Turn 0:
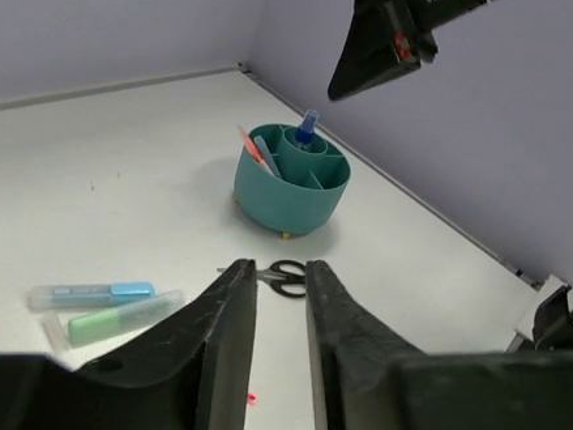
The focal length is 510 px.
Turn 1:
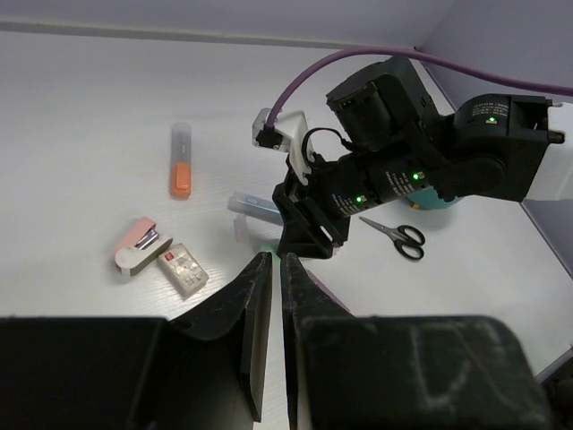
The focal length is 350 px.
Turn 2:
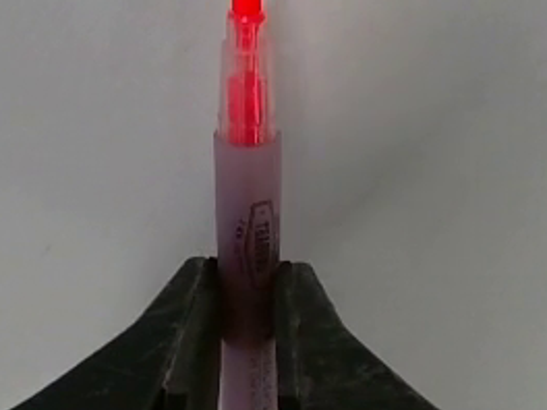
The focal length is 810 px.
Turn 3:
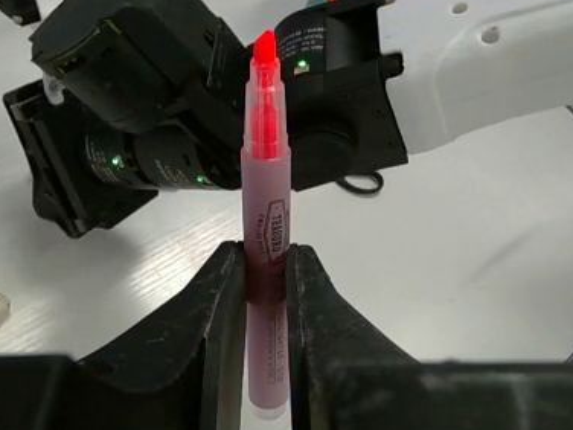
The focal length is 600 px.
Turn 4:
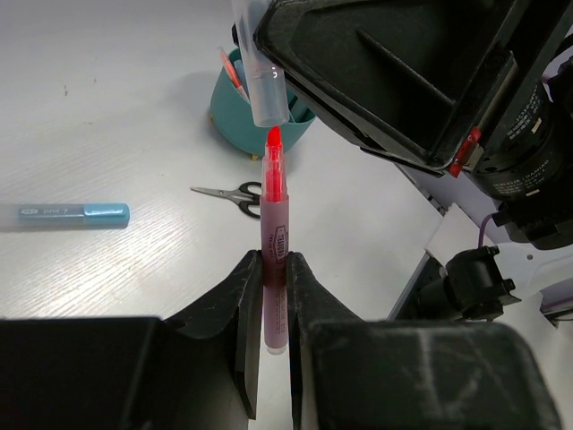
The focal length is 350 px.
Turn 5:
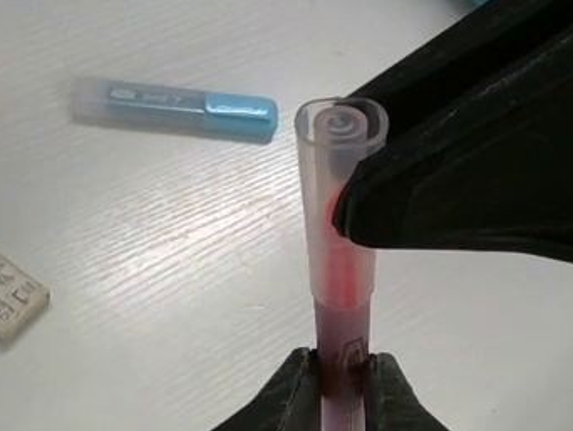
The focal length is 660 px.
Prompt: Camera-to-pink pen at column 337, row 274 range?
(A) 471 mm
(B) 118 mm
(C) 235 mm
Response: (B) 118 mm

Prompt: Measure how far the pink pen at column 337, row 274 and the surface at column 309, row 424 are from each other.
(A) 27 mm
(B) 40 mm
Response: (A) 27 mm

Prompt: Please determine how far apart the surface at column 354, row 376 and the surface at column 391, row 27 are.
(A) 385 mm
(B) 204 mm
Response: (A) 385 mm

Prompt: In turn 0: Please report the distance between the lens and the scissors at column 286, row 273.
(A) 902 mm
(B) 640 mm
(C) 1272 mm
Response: (B) 640 mm

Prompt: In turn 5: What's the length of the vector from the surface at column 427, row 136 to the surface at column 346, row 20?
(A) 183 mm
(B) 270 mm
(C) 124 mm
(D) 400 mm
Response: (D) 400 mm

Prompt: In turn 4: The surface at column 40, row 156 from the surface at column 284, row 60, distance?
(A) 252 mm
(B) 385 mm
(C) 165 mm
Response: (B) 385 mm

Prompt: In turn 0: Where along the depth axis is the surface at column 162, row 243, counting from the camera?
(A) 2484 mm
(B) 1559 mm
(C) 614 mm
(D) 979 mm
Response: (C) 614 mm

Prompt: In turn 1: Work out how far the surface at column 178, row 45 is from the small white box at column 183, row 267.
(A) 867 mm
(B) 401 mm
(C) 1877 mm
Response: (B) 401 mm

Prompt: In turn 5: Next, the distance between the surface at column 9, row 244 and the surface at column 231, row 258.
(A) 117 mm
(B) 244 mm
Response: (A) 117 mm

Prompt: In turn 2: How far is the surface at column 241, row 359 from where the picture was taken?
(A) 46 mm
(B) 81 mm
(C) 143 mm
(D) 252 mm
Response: (C) 143 mm

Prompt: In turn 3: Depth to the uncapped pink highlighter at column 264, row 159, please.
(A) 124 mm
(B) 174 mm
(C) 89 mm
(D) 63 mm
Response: (A) 124 mm

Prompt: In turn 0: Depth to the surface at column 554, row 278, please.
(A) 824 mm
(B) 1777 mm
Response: (A) 824 mm

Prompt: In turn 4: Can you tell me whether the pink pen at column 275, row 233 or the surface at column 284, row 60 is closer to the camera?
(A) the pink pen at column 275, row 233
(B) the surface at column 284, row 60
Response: (B) the surface at column 284, row 60

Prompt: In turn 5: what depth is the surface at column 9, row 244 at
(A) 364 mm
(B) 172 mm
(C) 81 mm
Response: (A) 364 mm

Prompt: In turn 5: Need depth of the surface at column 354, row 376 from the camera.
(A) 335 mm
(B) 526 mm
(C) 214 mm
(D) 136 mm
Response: (D) 136 mm

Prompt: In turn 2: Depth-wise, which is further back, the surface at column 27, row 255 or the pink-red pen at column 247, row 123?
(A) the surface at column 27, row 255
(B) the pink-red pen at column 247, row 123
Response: (A) the surface at column 27, row 255

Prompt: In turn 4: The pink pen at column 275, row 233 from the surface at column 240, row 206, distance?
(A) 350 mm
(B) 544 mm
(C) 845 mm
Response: (A) 350 mm

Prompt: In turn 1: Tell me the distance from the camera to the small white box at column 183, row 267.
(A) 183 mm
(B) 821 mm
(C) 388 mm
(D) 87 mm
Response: (C) 388 mm

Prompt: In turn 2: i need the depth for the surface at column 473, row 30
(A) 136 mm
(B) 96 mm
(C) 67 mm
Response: (A) 136 mm

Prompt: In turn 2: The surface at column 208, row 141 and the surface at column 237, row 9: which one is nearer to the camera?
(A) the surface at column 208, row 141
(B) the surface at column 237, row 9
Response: (B) the surface at column 237, row 9

